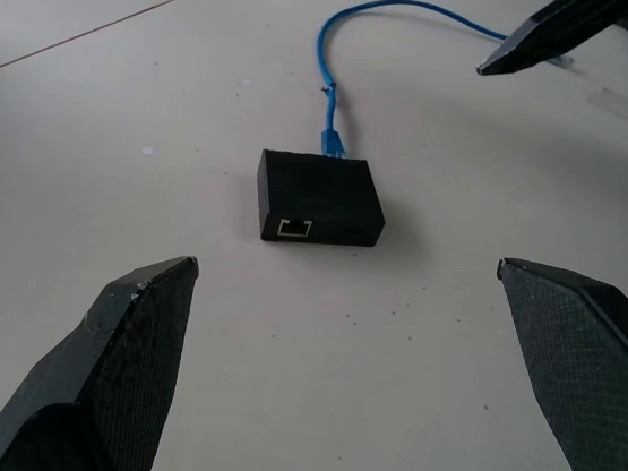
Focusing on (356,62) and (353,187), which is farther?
(356,62)

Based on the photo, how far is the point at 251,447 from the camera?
0.141 m

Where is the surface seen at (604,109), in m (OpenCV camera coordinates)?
(0.268, -0.117, 0.411)

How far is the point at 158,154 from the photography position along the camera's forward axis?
0.747 feet

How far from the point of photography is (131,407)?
0.067m

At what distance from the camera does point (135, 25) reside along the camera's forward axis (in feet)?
1.025

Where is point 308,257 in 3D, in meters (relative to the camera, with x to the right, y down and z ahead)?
(-0.003, 0.010, 0.206)

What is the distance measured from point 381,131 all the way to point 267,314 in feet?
0.523

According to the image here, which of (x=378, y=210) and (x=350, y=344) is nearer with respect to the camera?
(x=350, y=344)

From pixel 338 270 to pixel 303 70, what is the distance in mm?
177

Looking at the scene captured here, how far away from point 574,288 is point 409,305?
128mm

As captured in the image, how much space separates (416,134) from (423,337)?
155 mm

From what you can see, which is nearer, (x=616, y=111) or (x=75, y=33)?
(x=75, y=33)

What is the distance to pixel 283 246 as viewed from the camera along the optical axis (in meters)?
0.207

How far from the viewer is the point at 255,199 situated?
22.3 cm

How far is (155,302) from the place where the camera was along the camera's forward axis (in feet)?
0.252

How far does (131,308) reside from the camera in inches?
2.74

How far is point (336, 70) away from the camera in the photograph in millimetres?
329

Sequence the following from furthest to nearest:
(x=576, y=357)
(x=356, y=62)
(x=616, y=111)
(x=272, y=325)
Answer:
1. (x=616, y=111)
2. (x=356, y=62)
3. (x=272, y=325)
4. (x=576, y=357)

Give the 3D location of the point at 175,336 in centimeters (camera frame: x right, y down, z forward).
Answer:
(-2.8, 2.0, 8.9)

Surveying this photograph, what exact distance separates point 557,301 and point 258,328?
117 millimetres

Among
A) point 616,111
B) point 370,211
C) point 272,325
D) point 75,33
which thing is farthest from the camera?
point 616,111

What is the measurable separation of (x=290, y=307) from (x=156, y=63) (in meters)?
0.196
